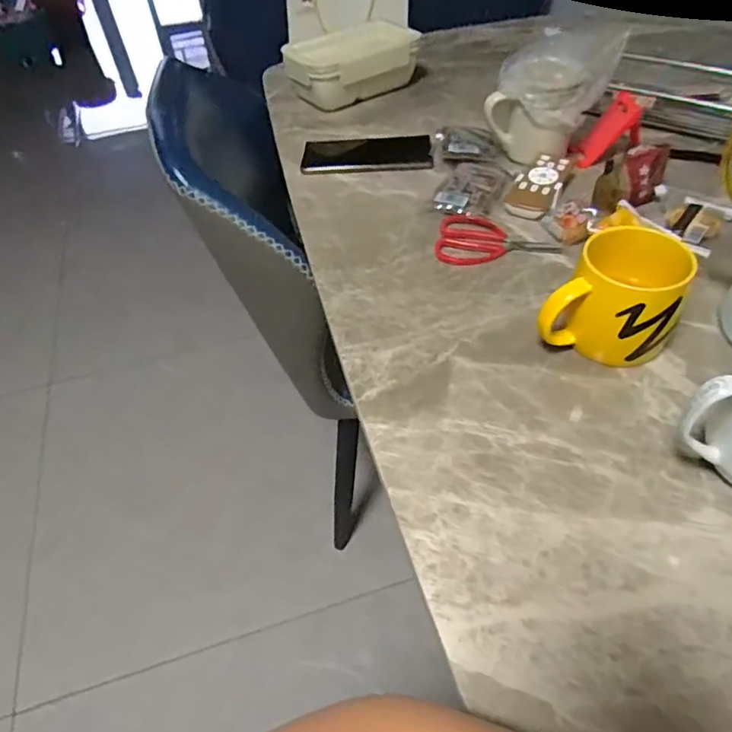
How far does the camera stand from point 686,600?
33.0 cm

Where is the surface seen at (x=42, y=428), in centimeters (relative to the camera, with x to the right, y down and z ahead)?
(-79.8, 15.3, 137.0)

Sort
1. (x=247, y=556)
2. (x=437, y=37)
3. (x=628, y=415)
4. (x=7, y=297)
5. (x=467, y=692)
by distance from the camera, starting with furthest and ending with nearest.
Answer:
(x=7, y=297) → (x=247, y=556) → (x=437, y=37) → (x=628, y=415) → (x=467, y=692)

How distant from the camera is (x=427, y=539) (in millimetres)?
360

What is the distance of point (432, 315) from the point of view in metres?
0.506

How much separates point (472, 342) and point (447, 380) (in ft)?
0.160

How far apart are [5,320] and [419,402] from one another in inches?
62.02

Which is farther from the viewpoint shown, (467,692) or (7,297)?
(7,297)

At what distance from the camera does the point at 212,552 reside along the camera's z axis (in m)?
1.152

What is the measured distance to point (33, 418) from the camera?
1388 millimetres

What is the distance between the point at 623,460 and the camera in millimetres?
392

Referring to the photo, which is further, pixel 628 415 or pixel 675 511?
pixel 628 415

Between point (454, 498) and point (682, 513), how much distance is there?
146mm

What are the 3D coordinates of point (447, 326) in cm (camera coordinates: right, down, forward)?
(7.3, -3.5, 49.3)

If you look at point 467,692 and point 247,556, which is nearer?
point 467,692

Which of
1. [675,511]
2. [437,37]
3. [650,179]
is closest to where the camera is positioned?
[675,511]

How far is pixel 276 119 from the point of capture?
0.812m

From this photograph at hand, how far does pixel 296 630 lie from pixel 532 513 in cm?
83.8

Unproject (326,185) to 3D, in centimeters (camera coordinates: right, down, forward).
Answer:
(-4.8, -22.0, 67.6)

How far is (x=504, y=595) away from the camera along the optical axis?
336 millimetres

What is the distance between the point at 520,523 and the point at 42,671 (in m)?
1.018

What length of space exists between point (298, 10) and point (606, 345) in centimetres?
114.8

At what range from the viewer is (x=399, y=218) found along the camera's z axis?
62.0 centimetres
